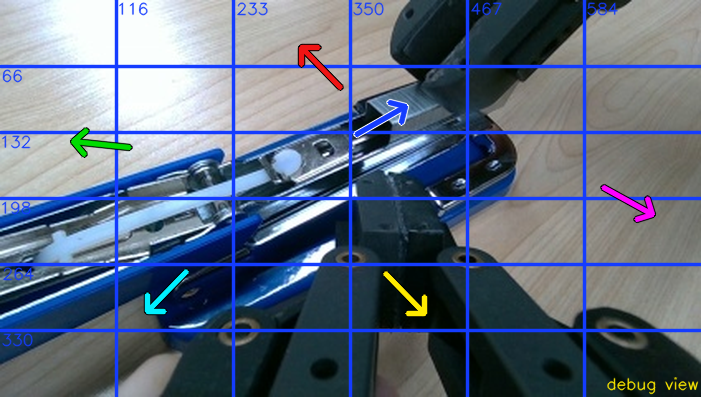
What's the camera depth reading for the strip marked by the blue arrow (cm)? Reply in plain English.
The strip marked by the blue arrow sits about 10.8 centimeters away.
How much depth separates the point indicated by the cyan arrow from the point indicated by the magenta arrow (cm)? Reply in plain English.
The point indicated by the magenta arrow sits 5.1 centimeters further back.
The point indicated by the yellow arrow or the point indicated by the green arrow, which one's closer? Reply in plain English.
The point indicated by the yellow arrow sits closer.
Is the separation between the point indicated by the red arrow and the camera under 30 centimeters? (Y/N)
Y.
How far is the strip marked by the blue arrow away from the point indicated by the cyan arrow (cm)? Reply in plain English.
Approximately 9.5 centimeters.
